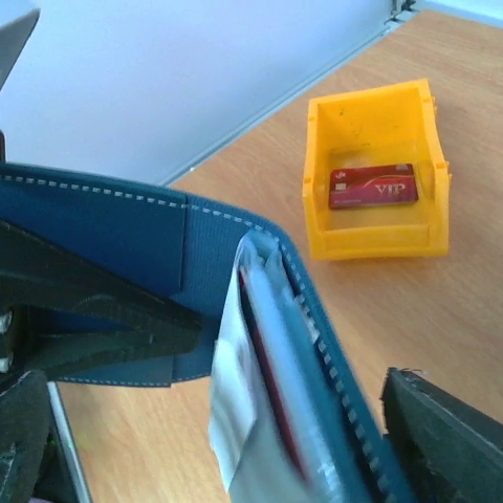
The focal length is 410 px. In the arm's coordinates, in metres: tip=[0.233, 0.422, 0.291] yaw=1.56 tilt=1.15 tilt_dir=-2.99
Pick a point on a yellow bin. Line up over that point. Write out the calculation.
Yellow bin: at (380, 126)
Going straight down, the gripper lands at: (214, 394)
Offset right in the picture: about 0.112 m
Offset up in the picture: about 0.358 m
Picture right, in the arm's axes = (cos(yaw), sin(yaw)) = (cos(1.56), sin(1.56)) = (0.011, 1.000)
Picture up, in the arm's axes = (-sin(yaw), cos(yaw)) = (-1.000, 0.011)
Move = offset right * picture right + offset up * picture up = 0.112 * (0.011, 1.000) + 0.358 * (-1.000, 0.011) = (-0.357, 0.116) m
New position = tip + move = (0.233, 0.422) + (-0.357, 0.116) = (-0.124, 0.538) m
Length of the move = sqrt((-0.357)^2 + 0.116^2) = 0.375 m
Already lined up (within 0.02 m)? 0.375 >= 0.02, so no
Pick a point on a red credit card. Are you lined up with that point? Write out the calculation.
Red credit card: at (374, 186)
Going straight down, the gripper lands at: (214, 394)
Offset right in the picture: about 0.091 m
Offset up in the picture: about 0.300 m
Picture right, in the arm's axes = (cos(yaw), sin(yaw)) = (cos(1.56), sin(1.56)) = (0.011, 1.000)
Picture up, in the arm's axes = (-sin(yaw), cos(yaw)) = (-1.000, 0.011)
Move = offset right * picture right + offset up * picture up = 0.091 * (0.011, 1.000) + 0.300 * (-1.000, 0.011) = (-0.299, 0.094) m
New position = tip + move = (0.233, 0.422) + (-0.299, 0.094) = (-0.066, 0.516) m
Length of the move = sqrt((-0.299)^2 + 0.094^2) = 0.313 m
Lined up (within 0.02 m)? 0.313 >= 0.02, so no
